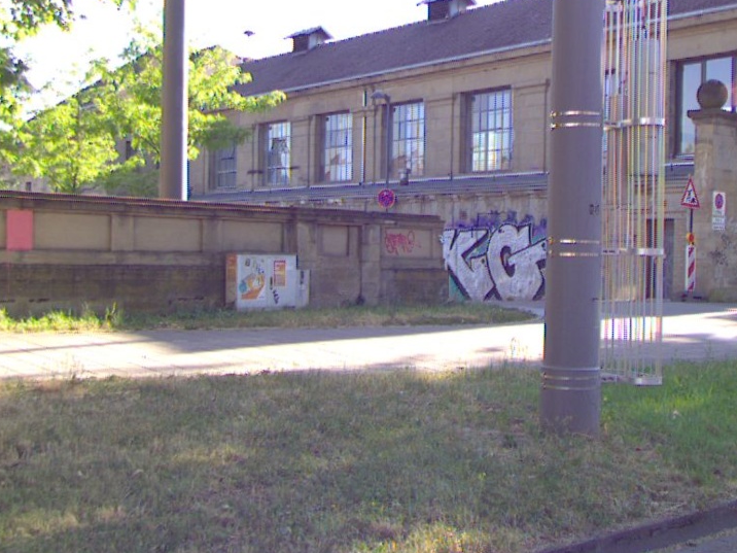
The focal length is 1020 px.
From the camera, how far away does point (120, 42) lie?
22982 mm

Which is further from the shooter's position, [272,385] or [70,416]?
[272,385]

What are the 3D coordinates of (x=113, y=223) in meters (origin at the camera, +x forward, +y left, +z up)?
(14.70, 3.68, 0.74)

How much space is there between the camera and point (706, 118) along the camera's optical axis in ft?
81.4

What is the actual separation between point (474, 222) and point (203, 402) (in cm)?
2376

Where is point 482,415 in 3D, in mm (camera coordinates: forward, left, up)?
(8000, -884, -1041)

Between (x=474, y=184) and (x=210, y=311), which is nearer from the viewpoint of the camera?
(x=210, y=311)

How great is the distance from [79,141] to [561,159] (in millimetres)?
22555

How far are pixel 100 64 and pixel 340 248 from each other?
9.33 metres

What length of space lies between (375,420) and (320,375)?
2250mm

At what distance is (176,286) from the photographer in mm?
15316

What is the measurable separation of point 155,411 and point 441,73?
31.8 metres

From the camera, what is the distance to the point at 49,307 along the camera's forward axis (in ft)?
45.4

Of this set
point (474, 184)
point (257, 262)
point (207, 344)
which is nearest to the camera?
point (207, 344)

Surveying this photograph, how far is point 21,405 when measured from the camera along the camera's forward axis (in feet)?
24.9

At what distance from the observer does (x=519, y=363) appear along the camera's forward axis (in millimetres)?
10581

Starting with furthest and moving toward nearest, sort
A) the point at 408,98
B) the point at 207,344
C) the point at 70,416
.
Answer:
the point at 408,98 > the point at 207,344 > the point at 70,416

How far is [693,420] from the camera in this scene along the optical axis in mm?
7645

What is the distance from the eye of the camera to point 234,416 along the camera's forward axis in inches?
297

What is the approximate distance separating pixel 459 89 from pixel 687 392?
29569 millimetres

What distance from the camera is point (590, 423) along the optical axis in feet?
24.6

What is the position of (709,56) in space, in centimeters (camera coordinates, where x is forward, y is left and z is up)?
(3005, -1003, 623)

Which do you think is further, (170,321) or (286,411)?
(170,321)
